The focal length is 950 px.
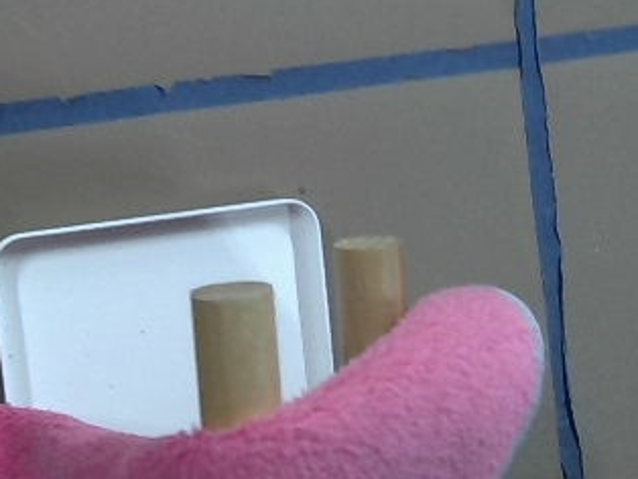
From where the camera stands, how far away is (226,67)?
304mm

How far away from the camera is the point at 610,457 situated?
0.376 metres

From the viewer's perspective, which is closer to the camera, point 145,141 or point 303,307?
point 145,141

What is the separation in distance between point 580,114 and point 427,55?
6.5 cm

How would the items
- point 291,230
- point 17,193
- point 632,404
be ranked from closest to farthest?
point 17,193, point 291,230, point 632,404

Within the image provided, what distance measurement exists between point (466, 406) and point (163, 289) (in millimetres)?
146

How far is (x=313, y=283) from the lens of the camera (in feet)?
1.049

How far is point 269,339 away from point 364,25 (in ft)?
0.581

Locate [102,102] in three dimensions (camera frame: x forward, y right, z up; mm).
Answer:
(289, -67, 43)

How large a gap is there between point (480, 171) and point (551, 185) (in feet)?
0.097

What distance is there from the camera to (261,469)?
0.528 feet

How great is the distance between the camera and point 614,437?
1.234 ft

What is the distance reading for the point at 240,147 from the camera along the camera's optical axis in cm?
30.8

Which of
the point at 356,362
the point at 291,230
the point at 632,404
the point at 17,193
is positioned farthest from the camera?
the point at 632,404

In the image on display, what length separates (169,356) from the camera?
0.303m

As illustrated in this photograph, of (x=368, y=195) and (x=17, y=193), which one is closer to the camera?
(x=17, y=193)

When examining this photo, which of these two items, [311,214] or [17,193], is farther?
[311,214]

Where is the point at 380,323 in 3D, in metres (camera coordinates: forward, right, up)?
(0.206, 0.013, -0.018)

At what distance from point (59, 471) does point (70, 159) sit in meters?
0.121

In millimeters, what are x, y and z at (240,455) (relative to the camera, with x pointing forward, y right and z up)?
(161, -13, -37)

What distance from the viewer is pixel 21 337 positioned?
0.929ft

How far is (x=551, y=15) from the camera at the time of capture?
0.350 m
